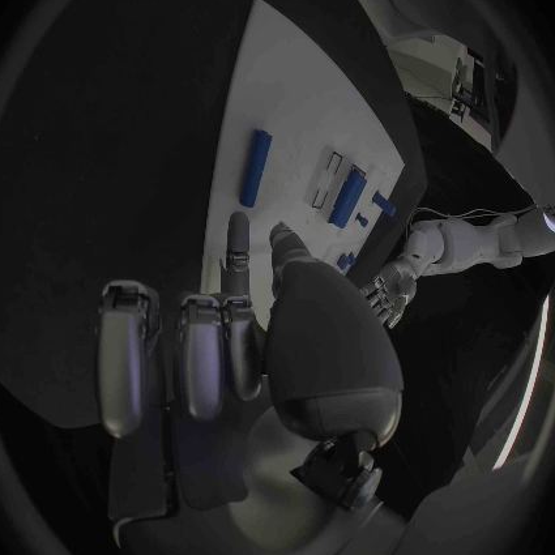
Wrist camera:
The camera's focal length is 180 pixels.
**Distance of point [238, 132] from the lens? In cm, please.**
12 centimetres

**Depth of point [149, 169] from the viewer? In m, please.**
0.10 metres

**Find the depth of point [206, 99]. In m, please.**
0.09 metres

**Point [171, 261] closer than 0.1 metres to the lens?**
nope

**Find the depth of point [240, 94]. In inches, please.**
4 inches

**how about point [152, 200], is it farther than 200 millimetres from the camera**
nope

